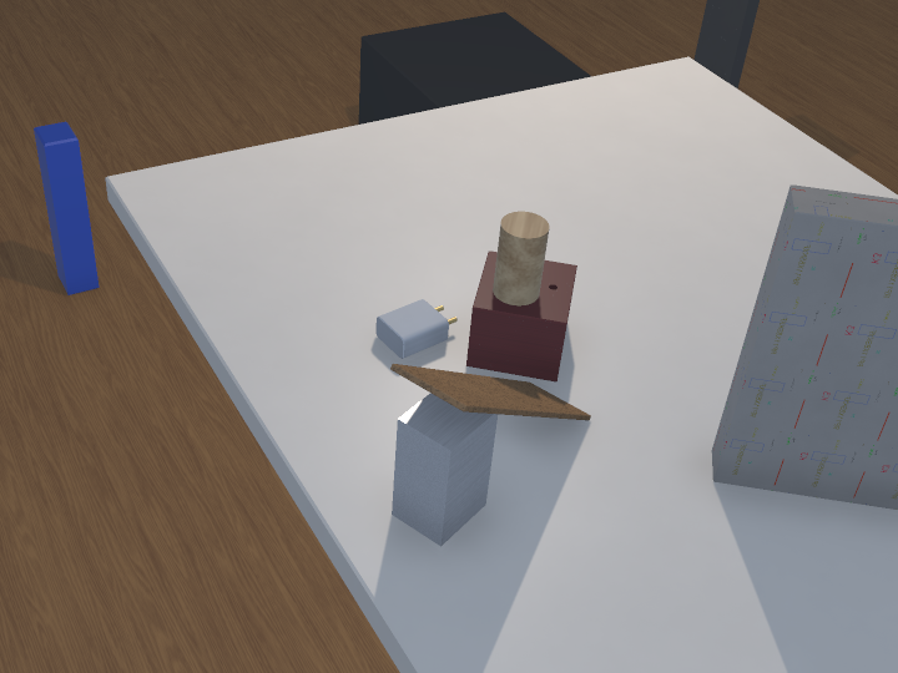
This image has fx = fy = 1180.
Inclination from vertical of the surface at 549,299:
90°
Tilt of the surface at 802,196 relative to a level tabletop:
0°
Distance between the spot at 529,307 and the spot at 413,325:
10.1 cm
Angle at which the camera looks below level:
39°
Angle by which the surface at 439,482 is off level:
90°
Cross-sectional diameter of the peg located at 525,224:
3.8 cm
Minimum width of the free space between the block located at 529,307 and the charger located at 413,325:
1.6 cm
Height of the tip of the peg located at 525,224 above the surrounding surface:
6.5 cm
